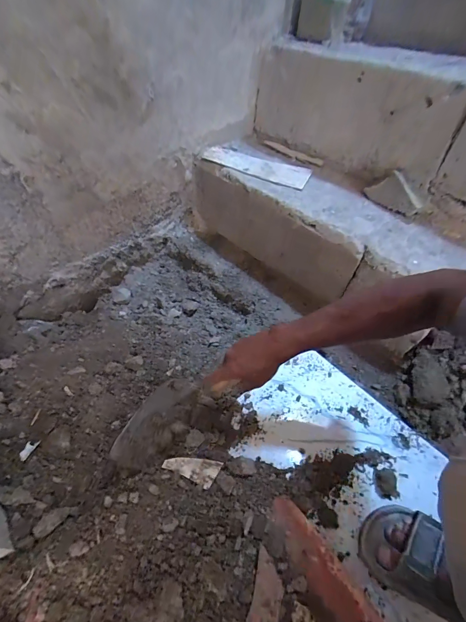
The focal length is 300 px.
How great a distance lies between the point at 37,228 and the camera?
727mm

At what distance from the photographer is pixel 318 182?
2.759 feet

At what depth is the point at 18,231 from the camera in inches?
27.67

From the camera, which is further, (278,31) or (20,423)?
(278,31)

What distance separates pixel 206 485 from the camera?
491mm

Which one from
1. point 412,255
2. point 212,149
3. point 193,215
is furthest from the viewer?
point 193,215

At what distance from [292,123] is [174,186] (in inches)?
17.40

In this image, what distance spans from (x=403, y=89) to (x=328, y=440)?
89.4 centimetres

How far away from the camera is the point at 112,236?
0.87m

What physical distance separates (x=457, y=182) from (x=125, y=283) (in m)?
0.95

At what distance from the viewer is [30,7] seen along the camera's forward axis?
1.622 feet

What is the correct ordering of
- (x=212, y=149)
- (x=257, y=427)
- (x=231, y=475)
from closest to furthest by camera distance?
(x=231, y=475)
(x=257, y=427)
(x=212, y=149)

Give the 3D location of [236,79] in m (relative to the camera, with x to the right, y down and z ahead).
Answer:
(0.010, -0.652, 0.838)

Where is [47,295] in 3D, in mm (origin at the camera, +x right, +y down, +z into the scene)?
(-511, -44, 821)

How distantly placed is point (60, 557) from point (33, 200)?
68.3 cm

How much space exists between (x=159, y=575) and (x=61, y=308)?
0.71m

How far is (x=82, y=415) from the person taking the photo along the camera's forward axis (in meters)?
0.62

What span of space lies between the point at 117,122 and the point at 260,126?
0.50 meters

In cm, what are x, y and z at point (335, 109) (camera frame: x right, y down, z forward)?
(28.4, -55.9, 82.8)

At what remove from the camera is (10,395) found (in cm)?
61.4

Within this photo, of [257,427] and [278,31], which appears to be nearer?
[257,427]

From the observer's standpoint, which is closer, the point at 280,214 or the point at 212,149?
the point at 280,214

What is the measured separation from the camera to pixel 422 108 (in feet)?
2.24
